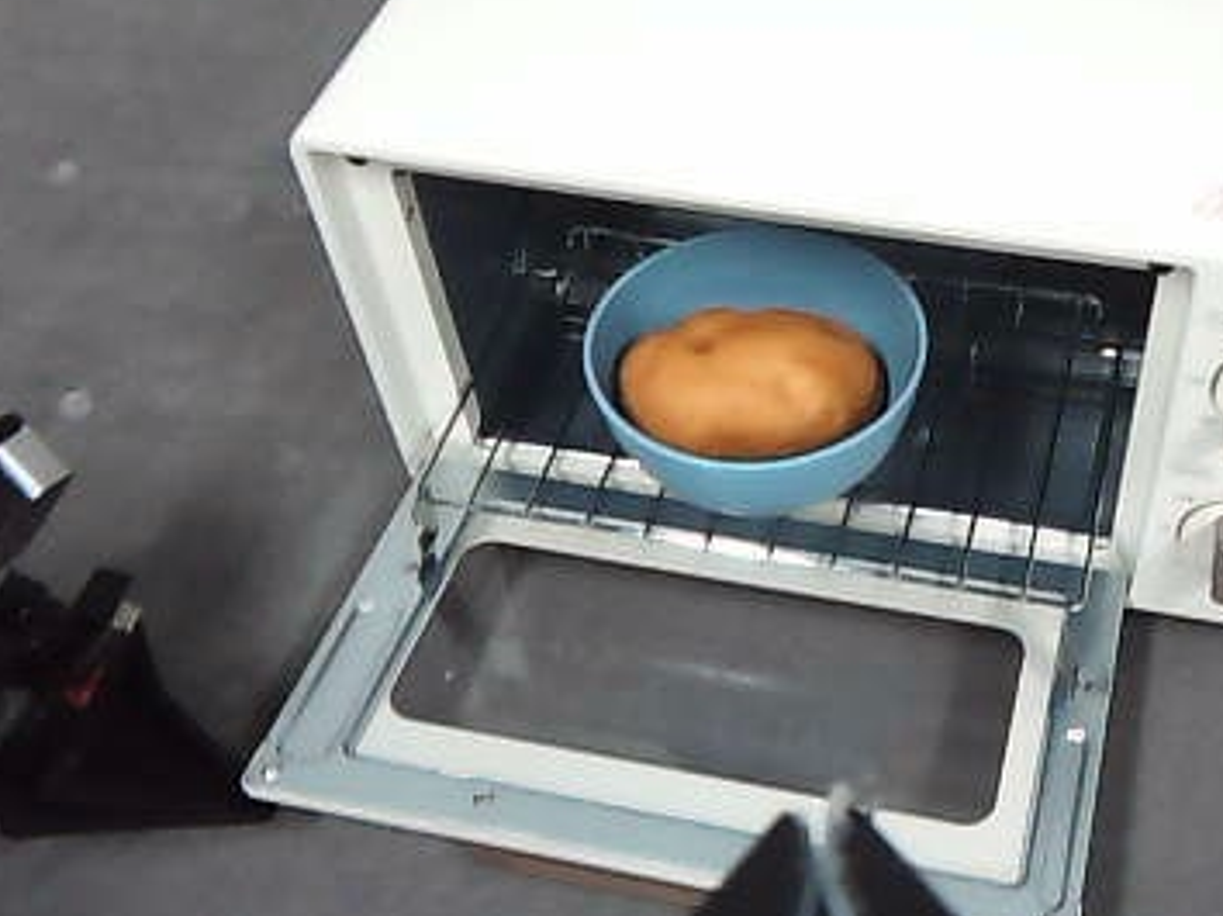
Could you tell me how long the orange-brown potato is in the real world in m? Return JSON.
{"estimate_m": 0.093}
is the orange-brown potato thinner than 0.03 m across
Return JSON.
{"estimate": false}
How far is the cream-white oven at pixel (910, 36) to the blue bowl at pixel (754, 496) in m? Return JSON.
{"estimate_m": 0.166}
